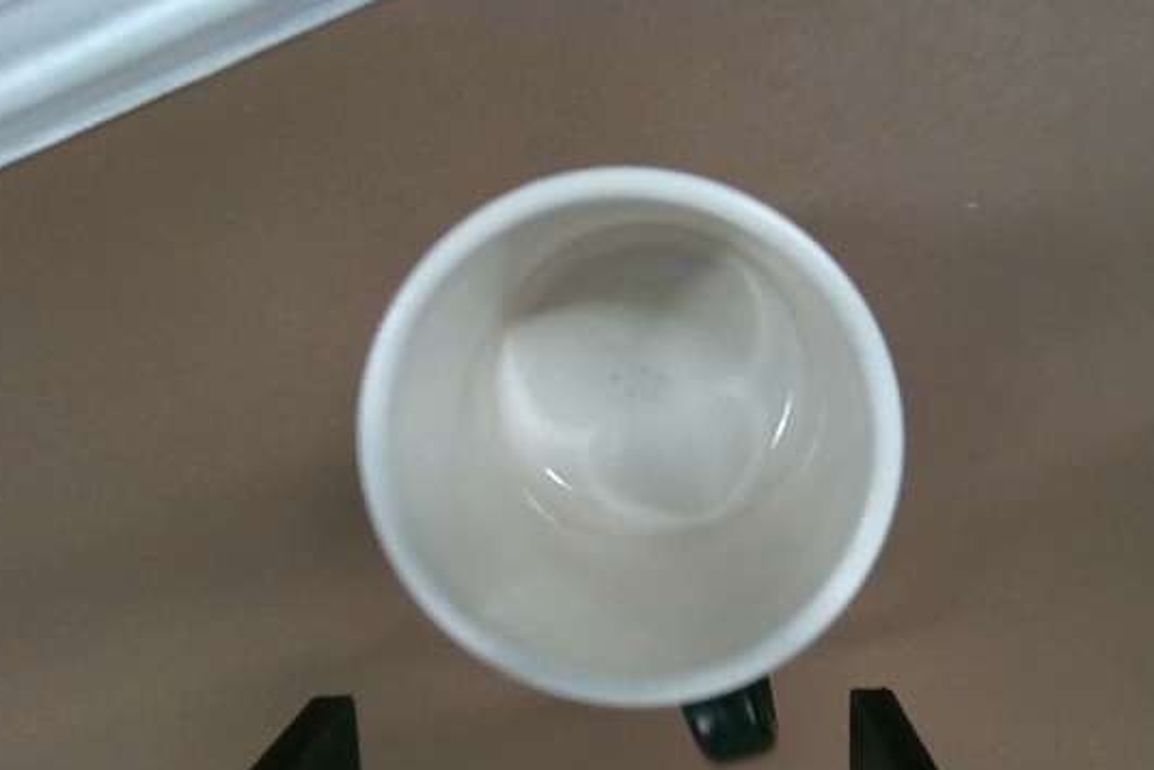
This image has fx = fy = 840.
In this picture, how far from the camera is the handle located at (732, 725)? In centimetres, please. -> I'd say 19.0 centimetres.
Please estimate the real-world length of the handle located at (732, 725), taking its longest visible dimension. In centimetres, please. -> Probably 2.0 centimetres.
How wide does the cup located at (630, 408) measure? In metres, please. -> About 0.143 metres, judging by the image.
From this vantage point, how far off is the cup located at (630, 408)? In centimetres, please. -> I'd estimate 21.9 centimetres.
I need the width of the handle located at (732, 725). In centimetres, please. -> About 1.4 centimetres across.
